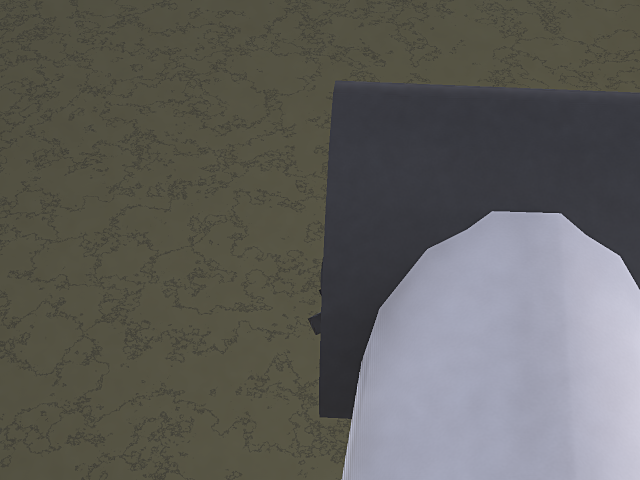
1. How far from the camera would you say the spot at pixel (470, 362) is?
259 millimeters
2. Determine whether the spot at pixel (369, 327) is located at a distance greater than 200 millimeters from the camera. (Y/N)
Y
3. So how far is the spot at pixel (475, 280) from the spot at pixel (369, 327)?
39 millimeters
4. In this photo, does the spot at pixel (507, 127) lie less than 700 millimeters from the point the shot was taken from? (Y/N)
Y
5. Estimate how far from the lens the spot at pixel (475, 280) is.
284 millimeters
